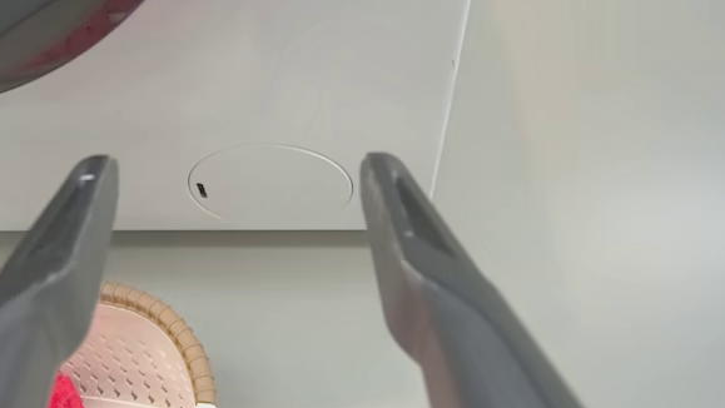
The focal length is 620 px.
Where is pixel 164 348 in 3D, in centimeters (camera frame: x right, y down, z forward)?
(-10.6, 7.8, 32.5)

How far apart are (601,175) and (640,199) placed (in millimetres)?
34

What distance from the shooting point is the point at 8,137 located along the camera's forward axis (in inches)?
14.67

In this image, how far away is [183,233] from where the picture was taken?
515 mm

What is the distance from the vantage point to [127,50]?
0.320 metres

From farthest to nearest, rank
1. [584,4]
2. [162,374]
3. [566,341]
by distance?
[584,4] > [566,341] > [162,374]

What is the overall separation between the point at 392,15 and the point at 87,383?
28.9 centimetres

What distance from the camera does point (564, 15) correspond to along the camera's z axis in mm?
665

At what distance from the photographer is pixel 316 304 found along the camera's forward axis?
48.0 cm

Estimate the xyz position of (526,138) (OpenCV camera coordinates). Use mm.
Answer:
(142, -60, 575)

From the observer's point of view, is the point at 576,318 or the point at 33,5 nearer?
the point at 33,5

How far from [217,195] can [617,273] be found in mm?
304

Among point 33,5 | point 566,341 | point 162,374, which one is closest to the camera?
point 33,5

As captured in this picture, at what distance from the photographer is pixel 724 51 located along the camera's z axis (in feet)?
2.072

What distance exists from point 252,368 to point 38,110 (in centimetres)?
23.4

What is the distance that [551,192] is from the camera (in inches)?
21.30

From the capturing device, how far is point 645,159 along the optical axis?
0.561 metres

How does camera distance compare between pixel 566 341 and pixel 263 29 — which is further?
pixel 566 341

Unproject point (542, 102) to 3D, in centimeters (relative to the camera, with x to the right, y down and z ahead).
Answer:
(16.4, -9.6, 60.0)

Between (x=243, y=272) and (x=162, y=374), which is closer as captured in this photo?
(x=162, y=374)

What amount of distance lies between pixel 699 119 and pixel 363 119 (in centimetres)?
35.6

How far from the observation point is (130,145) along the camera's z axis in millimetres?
386

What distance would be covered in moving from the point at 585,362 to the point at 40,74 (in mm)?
398
